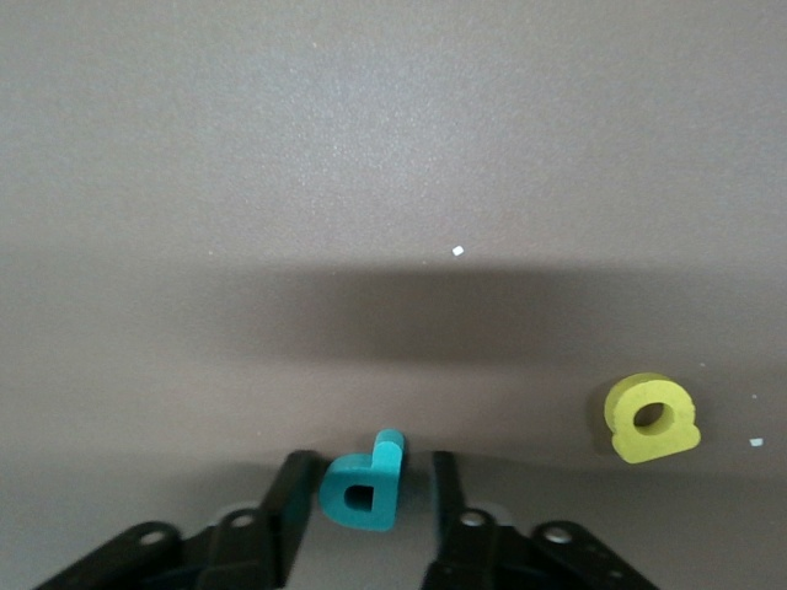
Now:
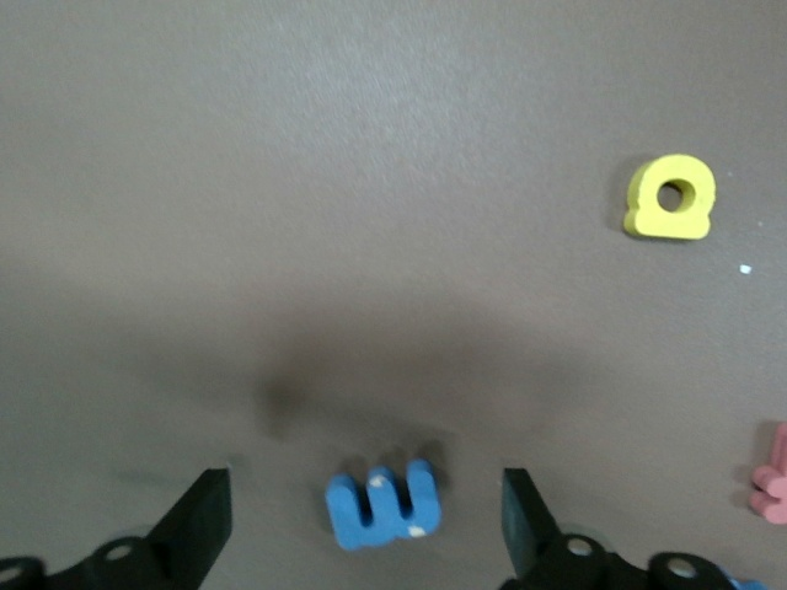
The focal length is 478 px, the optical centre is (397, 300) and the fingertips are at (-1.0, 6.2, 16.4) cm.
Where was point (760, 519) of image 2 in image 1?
out of view
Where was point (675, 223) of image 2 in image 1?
[662, 442]
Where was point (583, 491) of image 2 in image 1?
out of view
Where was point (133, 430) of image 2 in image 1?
out of view
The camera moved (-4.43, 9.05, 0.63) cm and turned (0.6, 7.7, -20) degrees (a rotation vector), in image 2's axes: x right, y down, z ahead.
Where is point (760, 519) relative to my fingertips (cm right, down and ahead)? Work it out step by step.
In image 1: out of view, so can't triangulate
Estimated depth ≈ 16.9 cm
Right of the camera ≈ 13.0 cm
Down from the camera ≈ 7.8 cm
From the fingertips = (right, down, depth) − fingertips = (13.0, 7.8, 16.9) − (-1.0, 6.2, 16.4) = (14.0, 1.6, 0.5) cm
Between the fingers? no
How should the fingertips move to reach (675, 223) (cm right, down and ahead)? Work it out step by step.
In image 1: (662, 442)
Lens distortion: small
With the camera's turn undone = (662, 442) rotated by (-0.6, -7.7, 20) degrees = (525, 507)
Shift in y = 507 − 223 = 284 px
Pixels from centre = 507 − 300 = 207 px
Depth = (focal length × move down − pixels from centre × move ahead) / shift = (478 × 9.05 − 207 × 0.63) / 284 = (4325.9 − 130.41) / 284 = 4195.49 / 284 = 14.8 cm
Right of the camera = (x − centre x) × depth / focal length = (675 − 397) × 14.8 / 478 = 8.6 cm
Down from the camera = (y − centre y) × depth / focal length = (223 − 300) × 14.8 / 478 = -2.4 cm
From the fingertips = (right, down, depth) − fingertips = (8.6, -2.4, 14.8) − (-1.0, 6.2, 16.4) = (9.6, -8.6, -1.6) cm
Between the fingers? no
